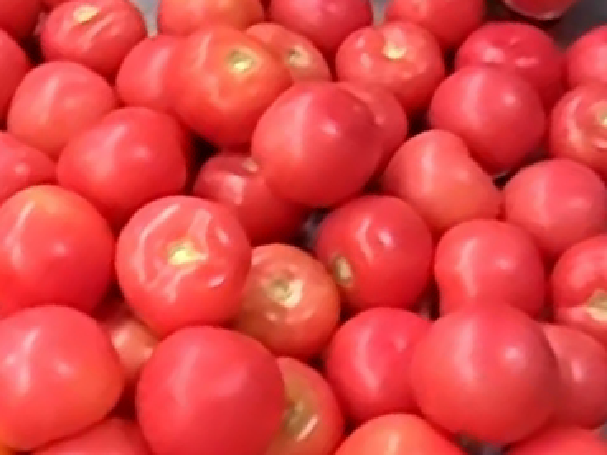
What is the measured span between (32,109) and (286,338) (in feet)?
0.739

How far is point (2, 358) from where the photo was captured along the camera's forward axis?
47.7 cm

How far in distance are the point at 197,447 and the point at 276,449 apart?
0.050 m

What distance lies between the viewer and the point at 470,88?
0.665m

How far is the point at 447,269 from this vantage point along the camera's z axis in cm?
58.1

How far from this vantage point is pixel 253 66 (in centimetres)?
61.2

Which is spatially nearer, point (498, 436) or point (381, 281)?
point (498, 436)

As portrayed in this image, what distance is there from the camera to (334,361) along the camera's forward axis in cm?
55.2

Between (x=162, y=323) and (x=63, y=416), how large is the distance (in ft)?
0.229

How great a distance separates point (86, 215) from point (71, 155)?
0.181 ft

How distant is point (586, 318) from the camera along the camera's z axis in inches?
22.69

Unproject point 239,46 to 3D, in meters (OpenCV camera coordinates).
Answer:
(-0.036, -0.100, 0.612)

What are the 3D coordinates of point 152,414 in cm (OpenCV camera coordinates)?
(-6.6, 8.2, 47.3)

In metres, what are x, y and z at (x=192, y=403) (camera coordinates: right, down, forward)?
(-0.049, 0.077, 0.473)

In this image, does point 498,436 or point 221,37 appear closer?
point 498,436

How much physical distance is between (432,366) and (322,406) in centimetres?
5.9

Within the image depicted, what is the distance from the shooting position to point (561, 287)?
58.6cm

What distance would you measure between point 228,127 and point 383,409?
18.8 cm

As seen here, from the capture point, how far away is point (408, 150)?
63.3 cm

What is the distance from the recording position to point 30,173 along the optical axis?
60.6 centimetres
